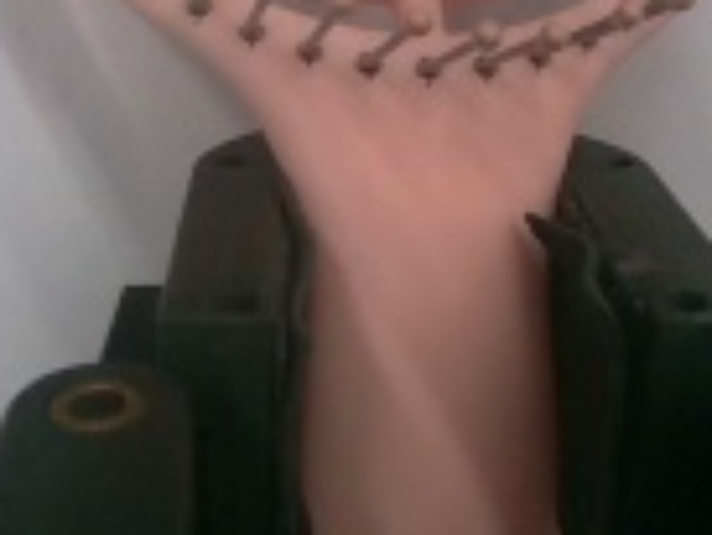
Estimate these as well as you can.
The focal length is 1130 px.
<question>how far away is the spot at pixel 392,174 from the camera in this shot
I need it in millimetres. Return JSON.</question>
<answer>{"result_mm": 87}</answer>
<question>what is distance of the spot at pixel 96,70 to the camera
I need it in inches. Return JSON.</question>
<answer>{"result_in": 4.5}</answer>
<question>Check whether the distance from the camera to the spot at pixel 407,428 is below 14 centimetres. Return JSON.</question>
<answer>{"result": true}</answer>
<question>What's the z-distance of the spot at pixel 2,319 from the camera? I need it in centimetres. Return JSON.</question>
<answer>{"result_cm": 11.2}</answer>
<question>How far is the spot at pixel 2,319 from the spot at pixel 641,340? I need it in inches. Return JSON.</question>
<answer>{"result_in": 2.6}</answer>
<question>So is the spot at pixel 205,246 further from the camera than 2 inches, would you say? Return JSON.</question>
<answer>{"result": true}</answer>
